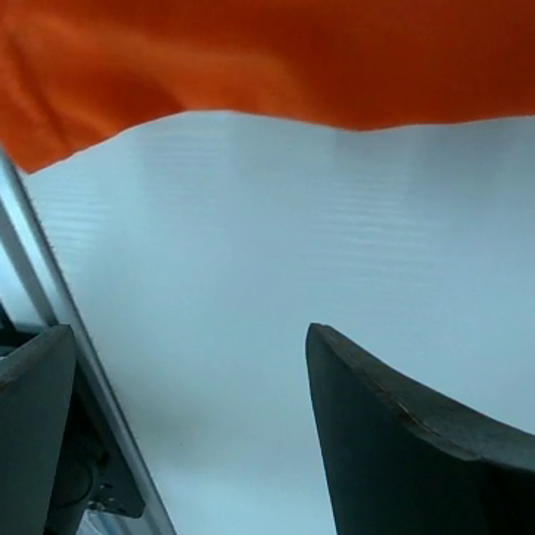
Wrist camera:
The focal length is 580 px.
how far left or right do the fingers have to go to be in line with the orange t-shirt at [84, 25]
left 3 cm
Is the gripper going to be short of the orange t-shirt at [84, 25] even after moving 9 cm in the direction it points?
nope
